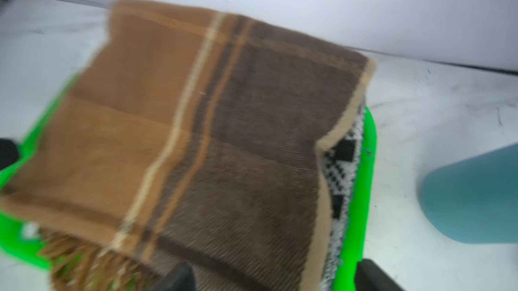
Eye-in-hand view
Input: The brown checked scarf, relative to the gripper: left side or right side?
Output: left
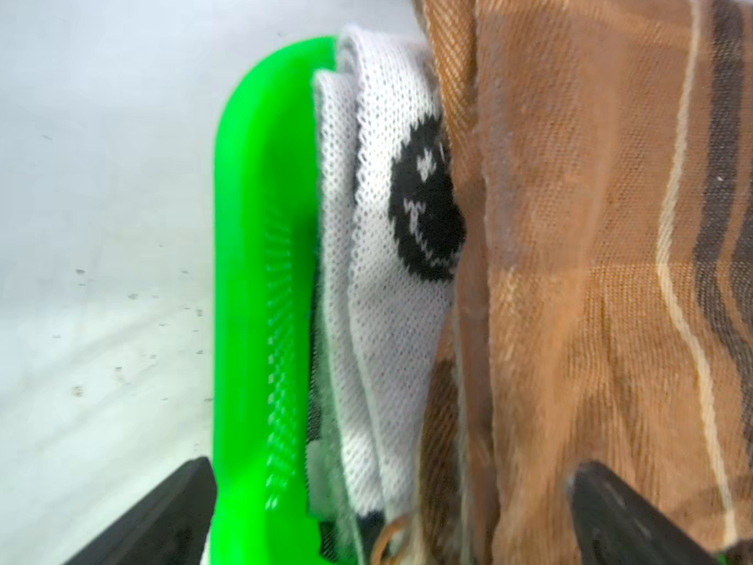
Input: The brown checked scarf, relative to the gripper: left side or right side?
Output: right
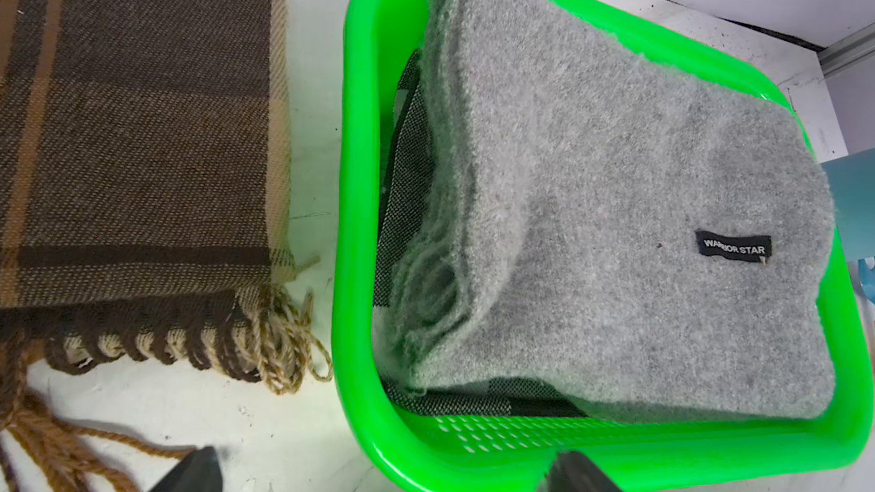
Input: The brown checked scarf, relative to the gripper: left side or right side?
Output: left
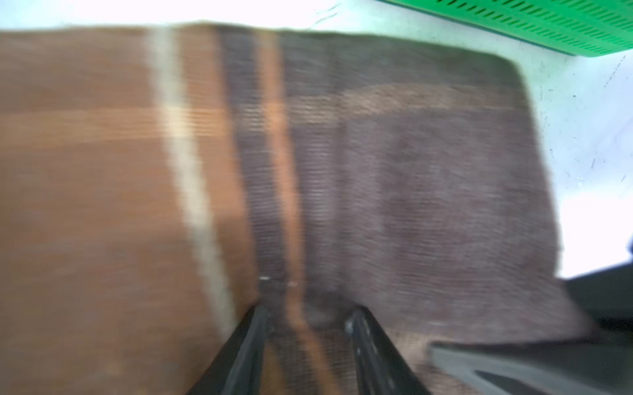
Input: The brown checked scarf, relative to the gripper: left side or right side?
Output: left
